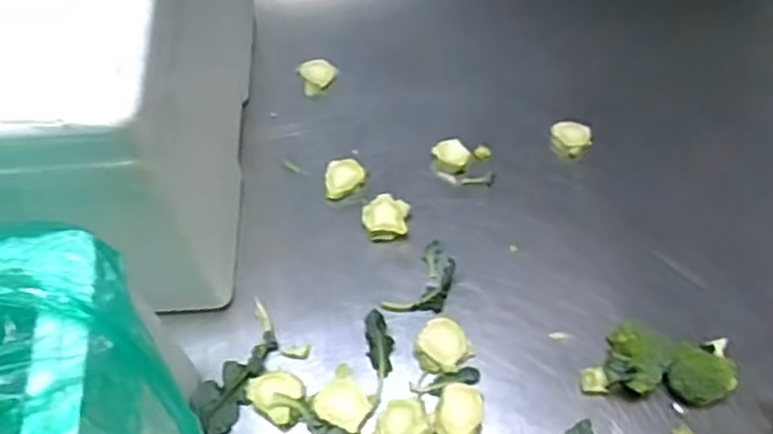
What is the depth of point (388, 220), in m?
0.722
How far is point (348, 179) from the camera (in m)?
0.762
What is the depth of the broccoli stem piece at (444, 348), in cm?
66.4
